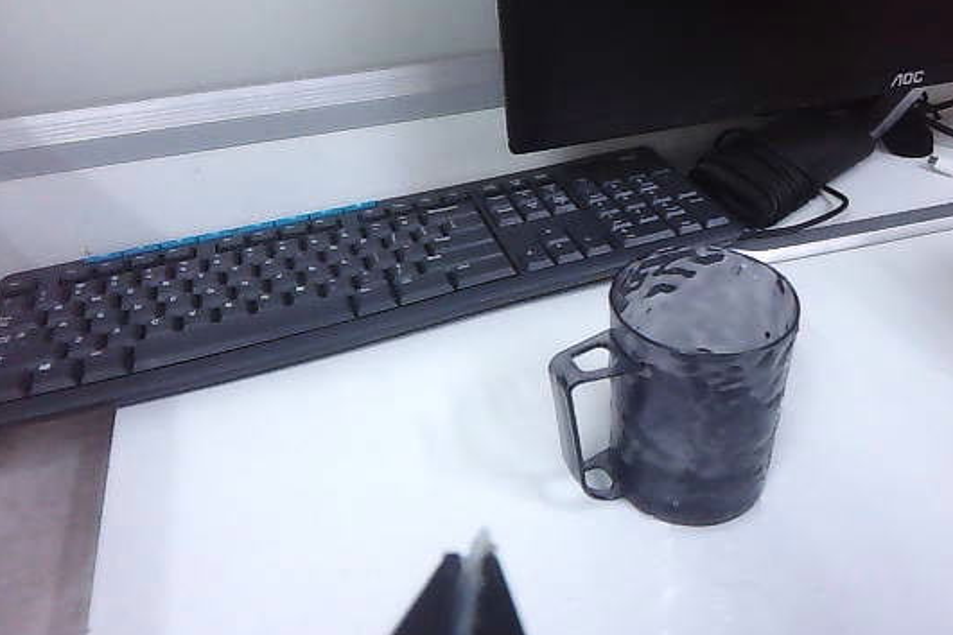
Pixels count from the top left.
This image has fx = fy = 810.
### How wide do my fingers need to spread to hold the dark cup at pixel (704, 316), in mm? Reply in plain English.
92 mm, roughly.

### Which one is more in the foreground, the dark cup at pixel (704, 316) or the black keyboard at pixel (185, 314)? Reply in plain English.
The nearer one is the dark cup.

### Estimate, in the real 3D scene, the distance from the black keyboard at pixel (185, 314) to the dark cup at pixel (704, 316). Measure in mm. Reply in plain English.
Roughly 284 mm.

